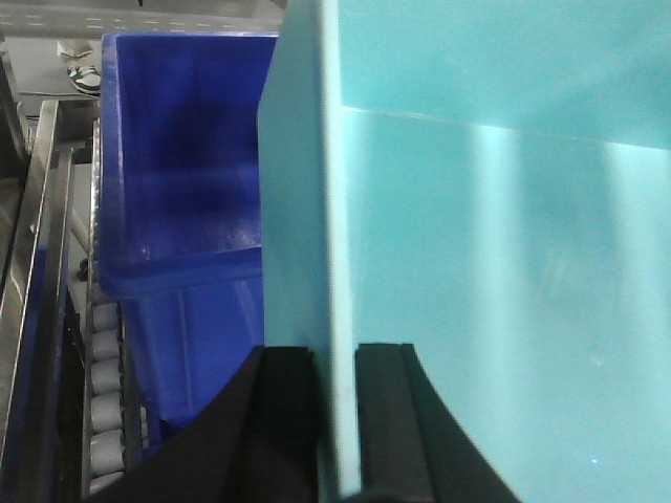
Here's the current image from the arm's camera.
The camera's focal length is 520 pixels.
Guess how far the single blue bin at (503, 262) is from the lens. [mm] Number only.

230

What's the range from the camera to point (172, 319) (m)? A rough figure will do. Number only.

0.36

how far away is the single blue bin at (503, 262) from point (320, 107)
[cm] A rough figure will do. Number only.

14

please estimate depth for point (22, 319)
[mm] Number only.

465

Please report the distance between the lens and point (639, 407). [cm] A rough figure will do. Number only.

23

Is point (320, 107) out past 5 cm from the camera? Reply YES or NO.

YES

